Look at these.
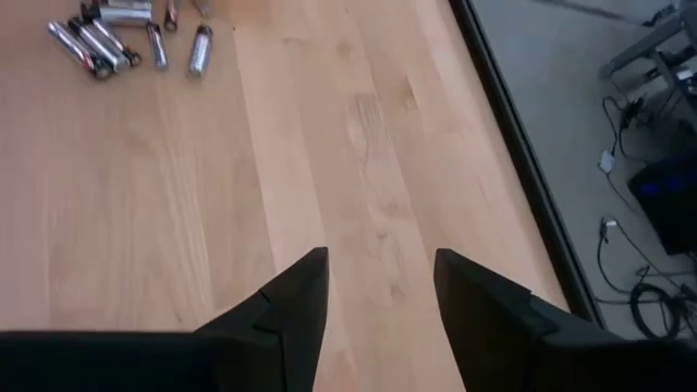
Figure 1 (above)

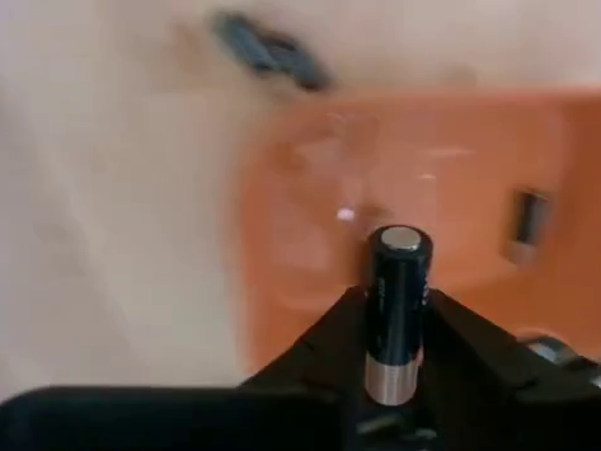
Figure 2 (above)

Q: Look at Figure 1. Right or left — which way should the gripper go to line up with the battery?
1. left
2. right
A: 1.
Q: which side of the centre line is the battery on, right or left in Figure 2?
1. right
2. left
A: 1.
